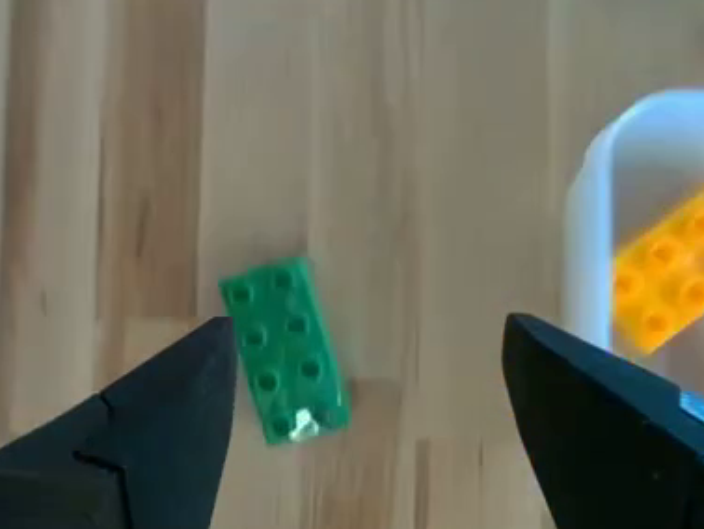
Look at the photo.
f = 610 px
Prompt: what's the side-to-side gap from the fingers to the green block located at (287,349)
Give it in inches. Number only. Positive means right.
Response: -0.9

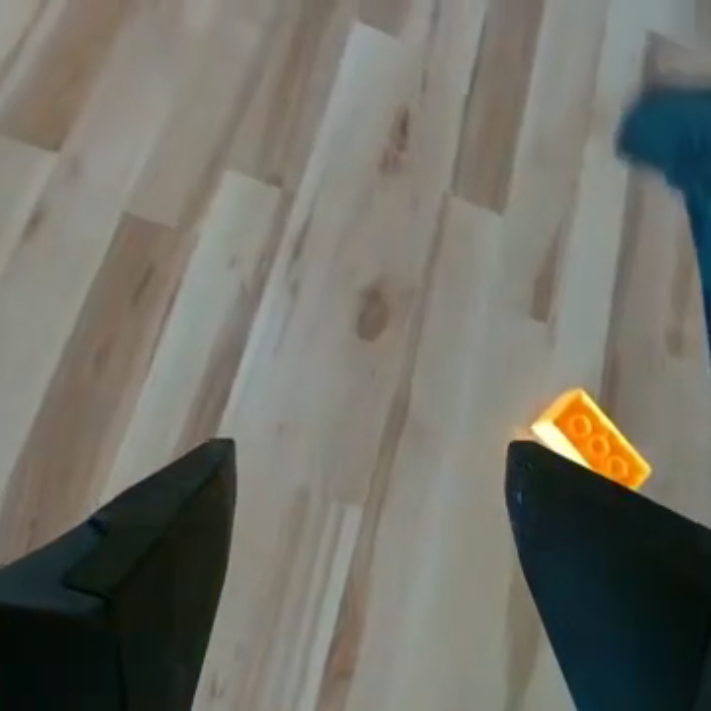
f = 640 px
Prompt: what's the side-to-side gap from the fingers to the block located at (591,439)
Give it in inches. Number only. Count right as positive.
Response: +5.8

